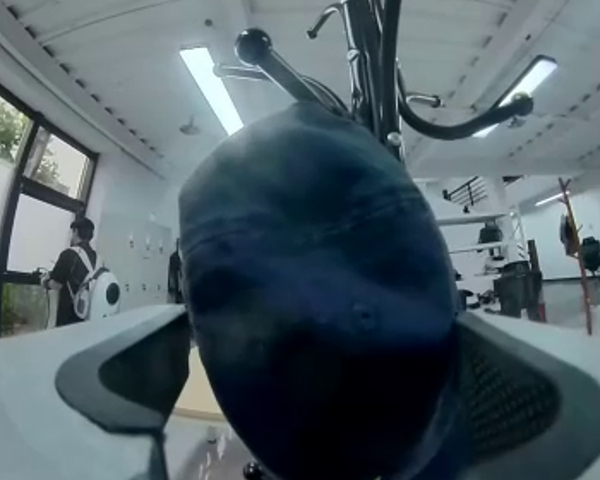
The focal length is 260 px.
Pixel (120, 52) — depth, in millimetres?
1488mm
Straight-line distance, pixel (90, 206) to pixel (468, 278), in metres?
4.726m
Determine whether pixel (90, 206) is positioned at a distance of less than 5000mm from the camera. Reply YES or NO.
YES
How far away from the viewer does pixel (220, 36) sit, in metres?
1.441m
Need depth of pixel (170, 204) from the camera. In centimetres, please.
397.3cm
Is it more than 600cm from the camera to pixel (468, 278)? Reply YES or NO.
NO
